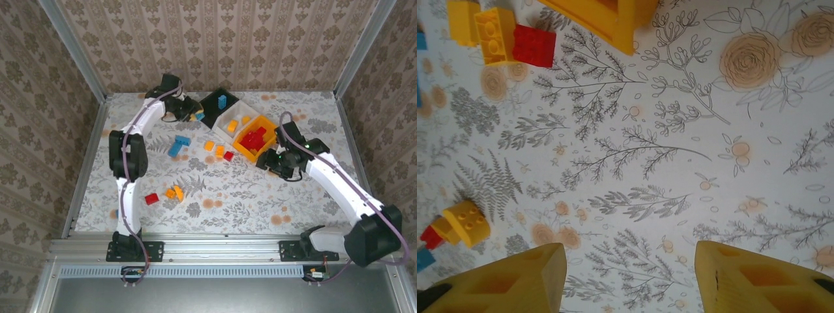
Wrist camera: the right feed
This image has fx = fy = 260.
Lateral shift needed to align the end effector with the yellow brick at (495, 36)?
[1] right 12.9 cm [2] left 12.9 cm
2
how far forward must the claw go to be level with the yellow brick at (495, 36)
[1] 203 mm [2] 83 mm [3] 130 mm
1
